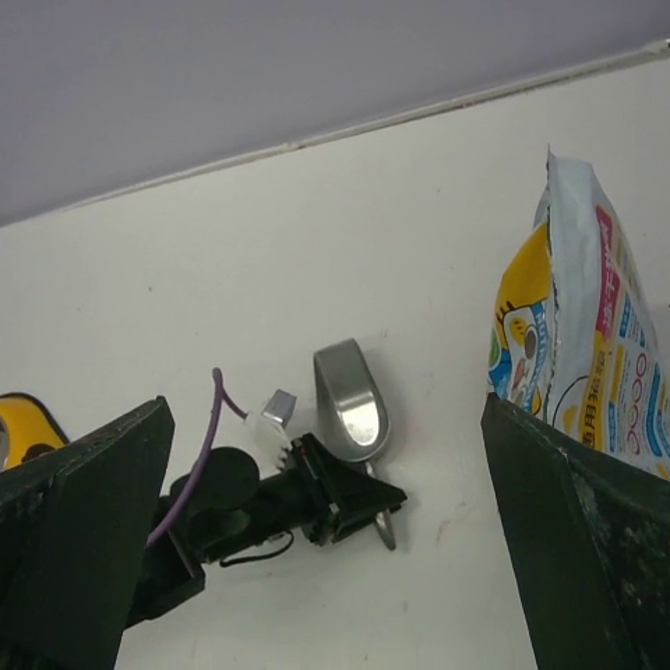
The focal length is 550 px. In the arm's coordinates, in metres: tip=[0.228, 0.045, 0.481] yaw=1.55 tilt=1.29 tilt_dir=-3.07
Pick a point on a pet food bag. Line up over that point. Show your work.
Pet food bag: at (575, 359)
Where the gripper would land: (486, 528)
Gap right in the image ≈ 0.084 m
Gap up in the image ≈ 0.074 m
Image right, in the arm's axes = (cos(yaw), sin(yaw)) = (cos(1.55), sin(1.55)) = (0.021, 1.000)
Image up, in the arm's axes = (-sin(yaw), cos(yaw)) = (-1.000, 0.021)
Move = gap right × image right + gap up × image up = 0.084 × (0.021, 1.000) + 0.074 × (-1.000, 0.021) = (-0.072, 0.086) m
Target = tip + move = (0.228, 0.045) + (-0.072, 0.086) = (0.156, 0.131) m
Length of the move = √((-0.072)² + 0.086²) = 0.112 m
Lined up before moving (within 0.02 m)? 0.112 ≥ 0.02, so no
